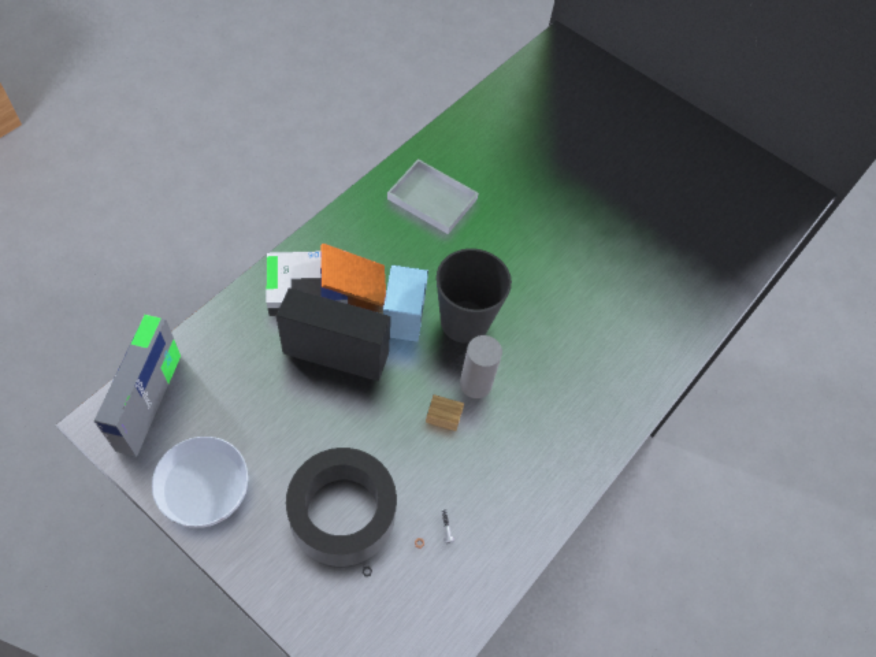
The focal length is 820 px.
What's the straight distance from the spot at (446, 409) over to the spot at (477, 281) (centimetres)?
17
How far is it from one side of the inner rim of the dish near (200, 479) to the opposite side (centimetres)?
10
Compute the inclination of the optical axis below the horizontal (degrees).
60
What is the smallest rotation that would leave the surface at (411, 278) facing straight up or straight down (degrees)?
0
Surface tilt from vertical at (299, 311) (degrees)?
90
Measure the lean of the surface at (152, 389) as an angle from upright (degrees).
0
